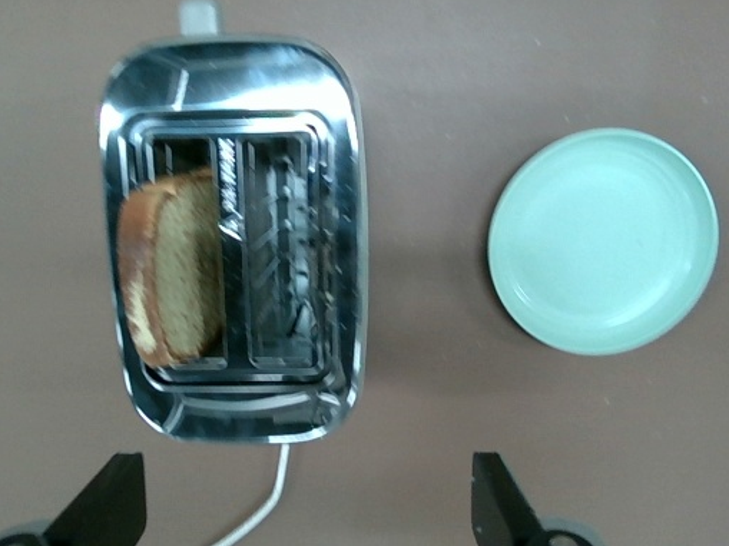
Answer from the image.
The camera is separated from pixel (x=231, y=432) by 35.3 centimetres.
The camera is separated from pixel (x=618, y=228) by 50.6 centimetres.
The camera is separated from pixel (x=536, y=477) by 56.8 centimetres.
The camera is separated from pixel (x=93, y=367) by 53.3 centimetres.
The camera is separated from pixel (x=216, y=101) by 30.4 centimetres.
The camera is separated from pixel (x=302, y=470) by 56.3 centimetres.
